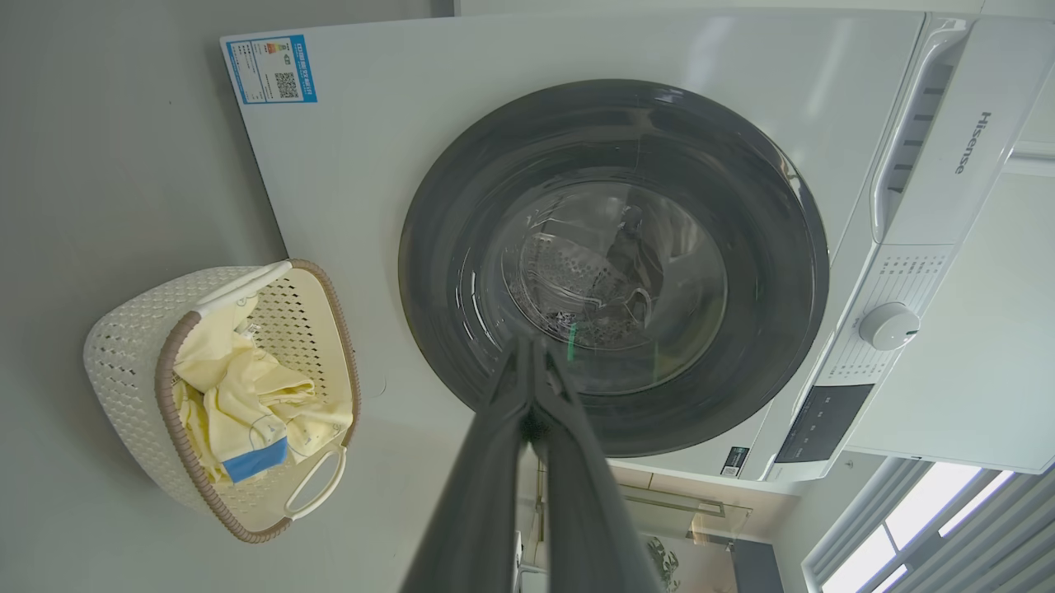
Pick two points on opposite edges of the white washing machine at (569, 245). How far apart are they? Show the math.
Real size ~ 76.7 cm
Endpoints: (286, 245), (958, 245)
Size in the image = 958 - 286 = 672 px
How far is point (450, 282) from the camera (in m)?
0.507
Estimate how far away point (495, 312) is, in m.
0.565
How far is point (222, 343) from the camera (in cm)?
45.1
